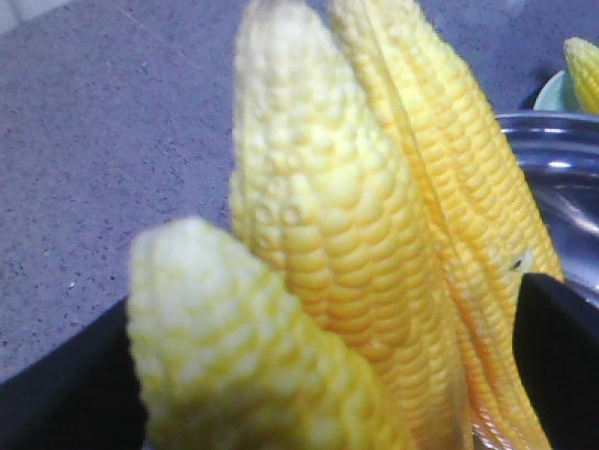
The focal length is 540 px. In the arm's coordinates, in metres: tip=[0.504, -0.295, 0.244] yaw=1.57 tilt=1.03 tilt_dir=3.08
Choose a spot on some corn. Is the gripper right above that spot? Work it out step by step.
Corn: at (429, 102)
Spot straight below the gripper: (342, 313)
Error right in the image ≈ 0.020 m
Error up in the image ≈ 0.049 m
Image right, in the arm's axes = (cos(yaw), sin(yaw)) = (cos(1.57), sin(1.57)) = (0.001, 1.000)
Image up, in the arm's axes = (-sin(yaw), cos(yaw)) = (-1.000, 0.001)
Move = error right × image right + error up × image up = 0.020 × (0.001, 1.000) + 0.049 × (-1.000, 0.001) = (-0.049, 0.020) m
Target = tip + move = (0.504, -0.295) + (-0.049, 0.020) = (0.455, -0.275) m
Distance to move = √((-0.049)² + 0.020²) = 0.053 m
Lined up (within 0.02 m)? 0.053 ≥ 0.02, so no
